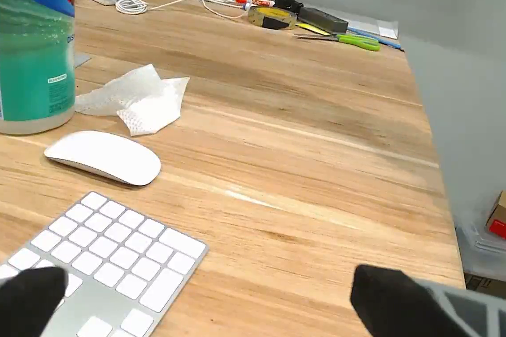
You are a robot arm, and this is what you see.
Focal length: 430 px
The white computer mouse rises 19 millimeters from the table.
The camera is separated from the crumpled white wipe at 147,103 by 497 millimeters.
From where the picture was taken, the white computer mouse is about 398 millimeters away.
